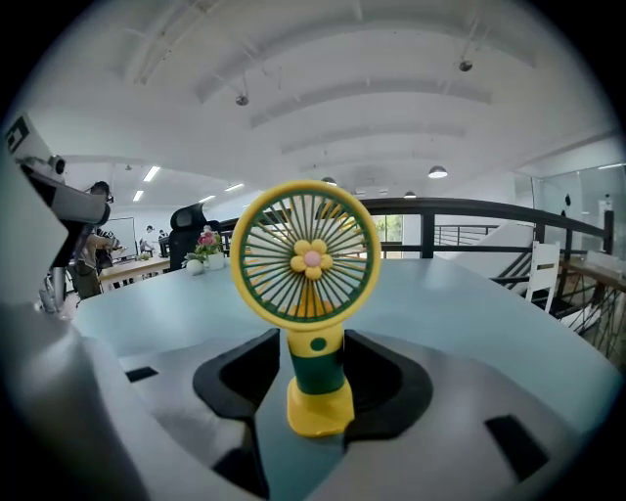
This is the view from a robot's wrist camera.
> Please tell me whether the point at (255, 154) or the point at (416, 158) is farther from the camera.
point at (416, 158)
> Please tell me whether the point at (262, 126) or the point at (414, 166) is farther from the camera.
point at (414, 166)
> Need depth of the point at (435, 159) from the camera. Report lengths in meters. Just the number.
3.54
> Range to the point at (296, 158), in meters? Just the number.
4.23
> Checking: how far is the point at (357, 164) from my camera right now, in meters? Just the number.
4.53
> What's the 3D distance the point at (255, 154) to the point at (262, 126), in meters? Just the number.
0.70
